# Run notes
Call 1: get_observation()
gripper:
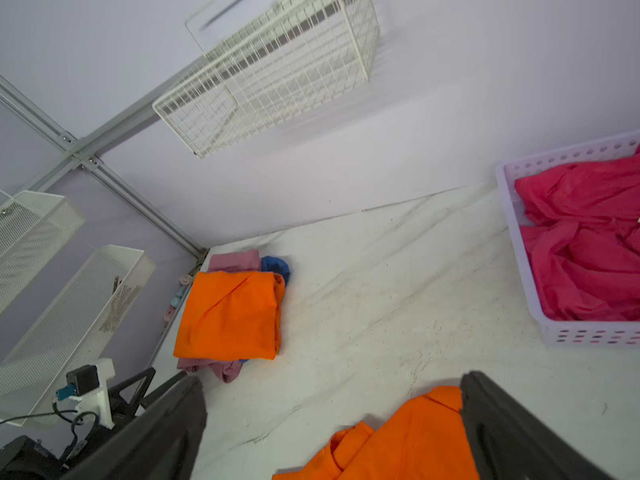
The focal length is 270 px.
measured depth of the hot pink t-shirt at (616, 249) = 311 mm
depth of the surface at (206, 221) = 798 mm
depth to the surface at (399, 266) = 499 mm
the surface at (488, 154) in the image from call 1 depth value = 469 mm
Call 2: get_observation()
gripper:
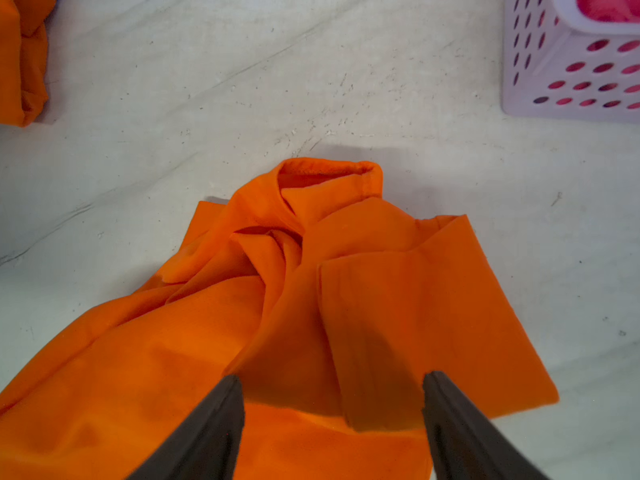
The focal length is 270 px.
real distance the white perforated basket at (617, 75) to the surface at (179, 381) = 292 mm
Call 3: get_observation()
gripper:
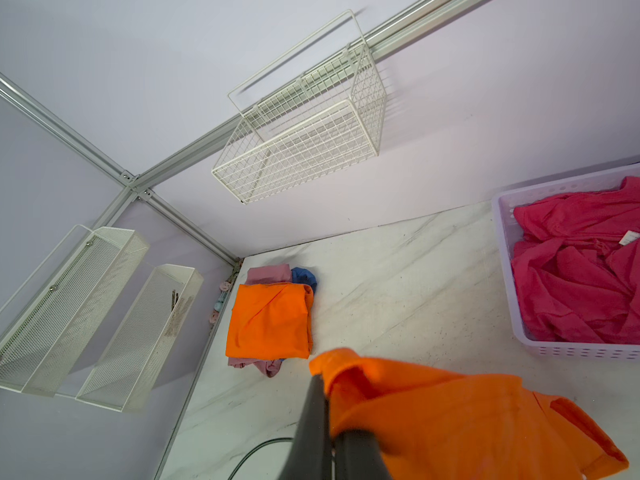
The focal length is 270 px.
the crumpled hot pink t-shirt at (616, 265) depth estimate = 365 mm
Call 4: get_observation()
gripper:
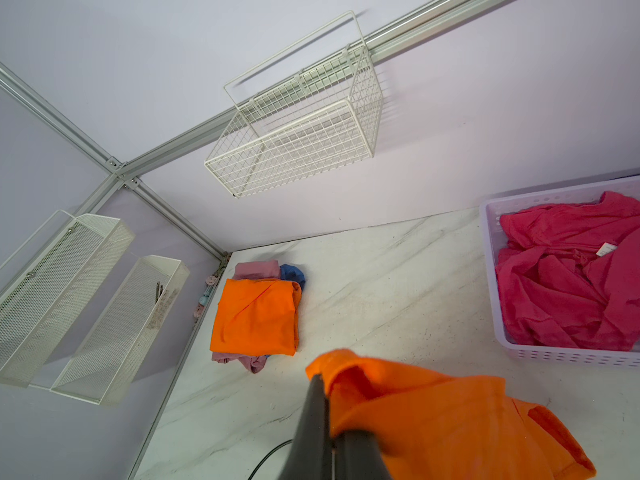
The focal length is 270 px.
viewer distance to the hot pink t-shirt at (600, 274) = 381 mm
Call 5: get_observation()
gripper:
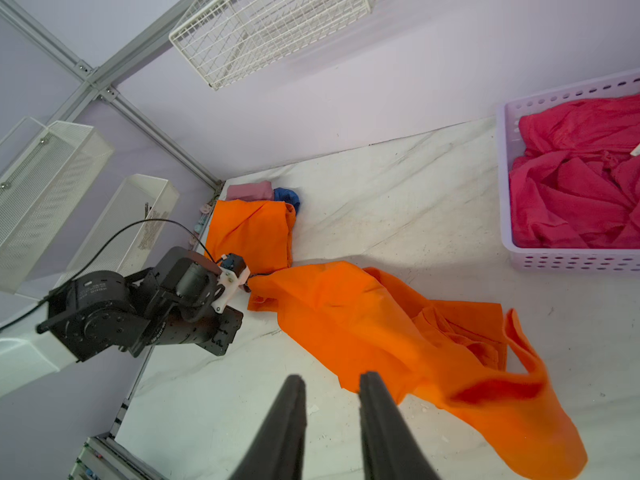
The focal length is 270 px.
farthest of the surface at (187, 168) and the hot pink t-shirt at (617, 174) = the surface at (187, 168)
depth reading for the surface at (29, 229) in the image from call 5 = 499 mm
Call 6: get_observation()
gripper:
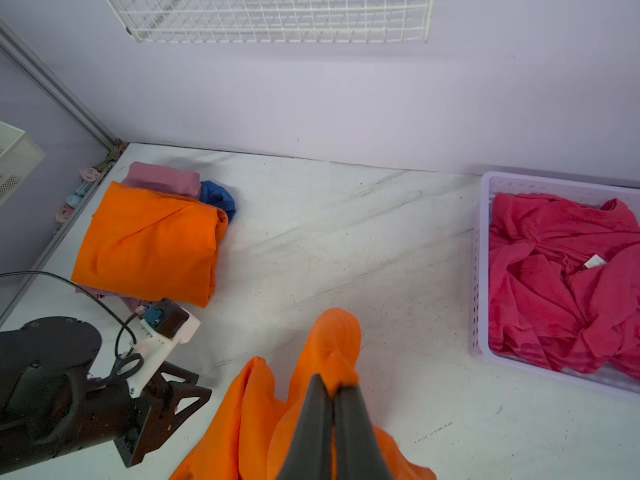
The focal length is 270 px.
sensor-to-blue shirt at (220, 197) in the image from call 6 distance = 542 mm
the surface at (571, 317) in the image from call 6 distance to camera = 342 mm
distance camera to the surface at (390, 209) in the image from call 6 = 494 mm
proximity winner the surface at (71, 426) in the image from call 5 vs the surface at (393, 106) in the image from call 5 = the surface at (393, 106) in the image from call 5
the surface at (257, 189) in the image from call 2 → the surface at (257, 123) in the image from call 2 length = 90 mm
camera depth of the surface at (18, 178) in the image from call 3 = 621 mm
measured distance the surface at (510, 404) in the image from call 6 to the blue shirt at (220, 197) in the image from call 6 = 560 mm
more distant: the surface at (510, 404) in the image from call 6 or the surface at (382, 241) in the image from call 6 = the surface at (382, 241) in the image from call 6
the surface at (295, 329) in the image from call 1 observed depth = 533 mm
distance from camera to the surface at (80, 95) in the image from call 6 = 613 mm
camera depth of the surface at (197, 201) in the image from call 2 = 230 mm
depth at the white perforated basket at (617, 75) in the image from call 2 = 147 mm
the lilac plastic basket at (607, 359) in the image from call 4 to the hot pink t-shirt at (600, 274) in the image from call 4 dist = 117 mm
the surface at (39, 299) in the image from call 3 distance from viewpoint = 601 mm
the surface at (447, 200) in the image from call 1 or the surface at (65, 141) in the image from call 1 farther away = the surface at (65, 141) in the image from call 1
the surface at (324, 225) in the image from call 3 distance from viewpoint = 764 mm
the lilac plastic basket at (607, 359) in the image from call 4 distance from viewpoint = 331 mm
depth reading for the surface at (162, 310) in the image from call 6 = 325 mm
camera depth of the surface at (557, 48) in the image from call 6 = 303 mm
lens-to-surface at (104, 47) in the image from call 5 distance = 616 mm
